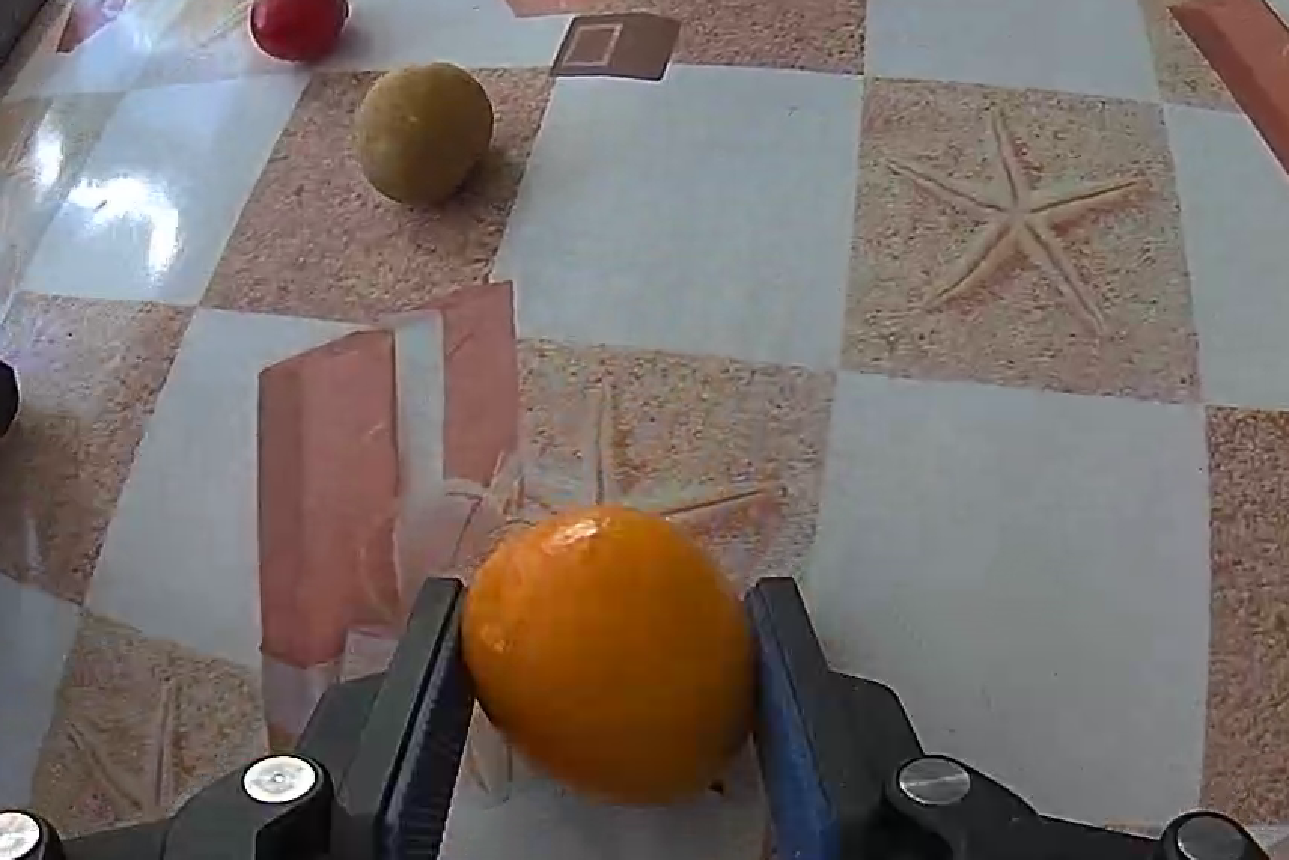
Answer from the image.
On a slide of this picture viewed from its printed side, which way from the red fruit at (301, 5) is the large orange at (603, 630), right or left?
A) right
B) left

A) right

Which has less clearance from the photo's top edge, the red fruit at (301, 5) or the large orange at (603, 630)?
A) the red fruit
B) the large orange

A) the red fruit

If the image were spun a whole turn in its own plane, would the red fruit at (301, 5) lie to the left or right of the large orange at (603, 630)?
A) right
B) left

B) left

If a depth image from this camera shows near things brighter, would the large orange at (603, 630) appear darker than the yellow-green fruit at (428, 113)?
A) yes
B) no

B) no

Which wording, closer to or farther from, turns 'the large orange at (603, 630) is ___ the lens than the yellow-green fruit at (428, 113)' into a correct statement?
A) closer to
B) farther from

A) closer to

